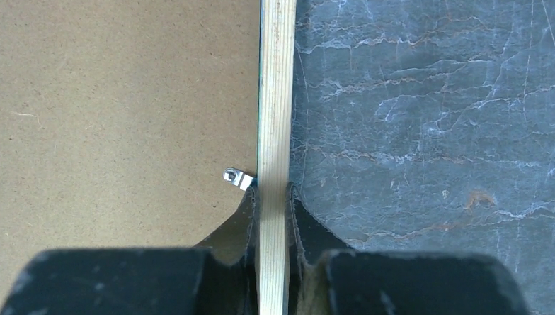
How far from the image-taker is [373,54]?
0.509ft

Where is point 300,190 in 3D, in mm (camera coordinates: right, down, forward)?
(13, 18, 168)

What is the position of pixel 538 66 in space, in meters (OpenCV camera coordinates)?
(0.141, -0.049, 0.164)

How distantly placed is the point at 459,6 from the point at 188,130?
0.151 meters

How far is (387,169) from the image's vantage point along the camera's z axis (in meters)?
0.169

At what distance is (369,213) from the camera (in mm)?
174

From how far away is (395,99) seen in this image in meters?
0.161

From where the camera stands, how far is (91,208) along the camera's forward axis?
0.526 ft

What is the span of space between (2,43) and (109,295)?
0.551 ft

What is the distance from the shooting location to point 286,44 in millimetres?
137

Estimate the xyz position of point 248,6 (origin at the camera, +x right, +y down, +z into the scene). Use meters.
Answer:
(-0.014, -0.072, 0.145)

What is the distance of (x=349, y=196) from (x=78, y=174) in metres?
0.144

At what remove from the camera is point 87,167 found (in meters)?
0.156

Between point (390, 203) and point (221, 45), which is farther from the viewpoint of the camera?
point (390, 203)

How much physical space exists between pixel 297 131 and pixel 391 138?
0.051 meters

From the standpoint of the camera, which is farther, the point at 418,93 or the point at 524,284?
the point at 524,284

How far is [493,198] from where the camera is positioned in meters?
0.178

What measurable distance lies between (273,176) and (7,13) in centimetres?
14.1

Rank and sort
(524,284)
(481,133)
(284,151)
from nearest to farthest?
(284,151) → (481,133) → (524,284)

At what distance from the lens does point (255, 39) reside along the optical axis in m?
0.149

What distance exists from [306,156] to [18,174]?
14.7cm

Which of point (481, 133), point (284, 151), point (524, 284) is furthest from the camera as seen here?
point (524, 284)
